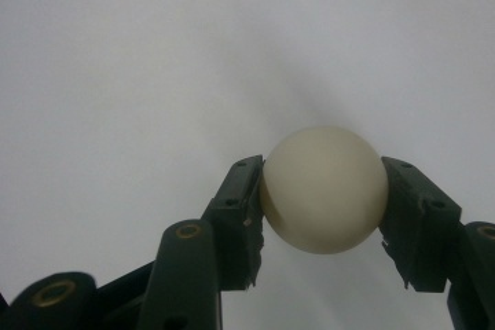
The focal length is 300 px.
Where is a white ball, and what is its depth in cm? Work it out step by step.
Pixel: (325, 182)
Edges: (261, 180), (386, 199)
Size in the image = sqrt((386 - 261)^2 + (199 - 180)^2) = 126 px
Actual size: about 3.8 cm
Distance = focal length * actual size / size in the image = 300 * 3.8 / 126 = 9.0 cm
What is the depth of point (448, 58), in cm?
24.7
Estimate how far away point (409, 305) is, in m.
0.202
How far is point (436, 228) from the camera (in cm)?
7.2
